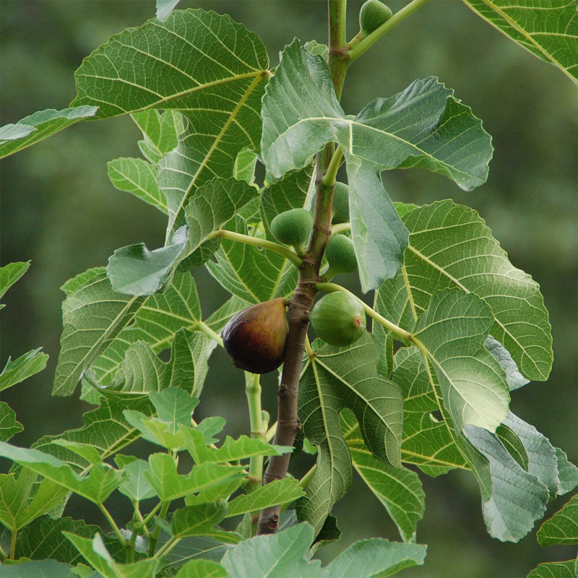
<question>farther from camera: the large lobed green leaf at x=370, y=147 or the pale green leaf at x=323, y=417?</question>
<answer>The pale green leaf</answer>
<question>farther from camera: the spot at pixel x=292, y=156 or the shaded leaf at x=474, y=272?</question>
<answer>The shaded leaf at x=474, y=272</answer>
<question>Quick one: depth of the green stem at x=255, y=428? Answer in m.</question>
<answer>0.810 meters</answer>
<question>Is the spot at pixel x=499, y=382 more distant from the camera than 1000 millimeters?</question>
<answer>No</answer>
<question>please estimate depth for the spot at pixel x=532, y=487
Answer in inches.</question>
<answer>28.4 inches</answer>
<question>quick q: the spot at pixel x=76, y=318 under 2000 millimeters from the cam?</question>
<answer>Yes</answer>
